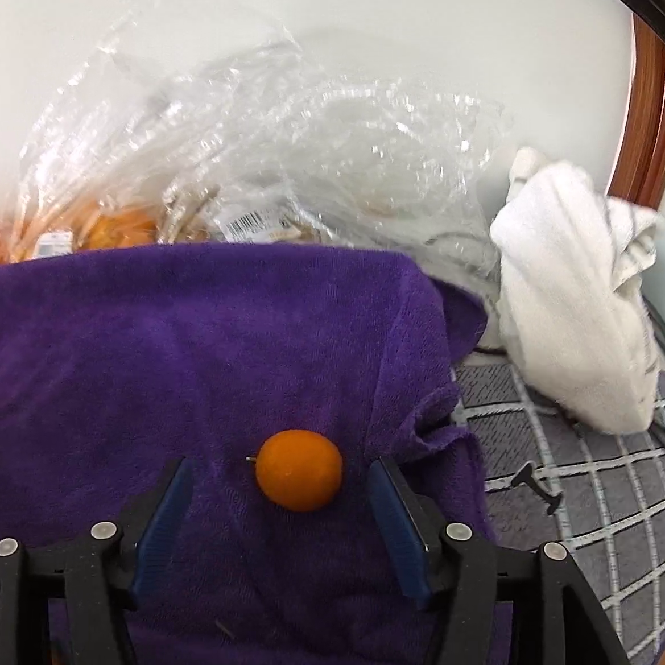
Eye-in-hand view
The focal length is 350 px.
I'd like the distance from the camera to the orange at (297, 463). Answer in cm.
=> 12.2
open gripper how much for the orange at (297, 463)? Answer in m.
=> 0.032
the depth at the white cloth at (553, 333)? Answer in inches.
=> 5.7
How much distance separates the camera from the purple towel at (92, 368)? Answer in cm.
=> 18.4
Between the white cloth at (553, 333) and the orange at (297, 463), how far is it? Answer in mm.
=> 151
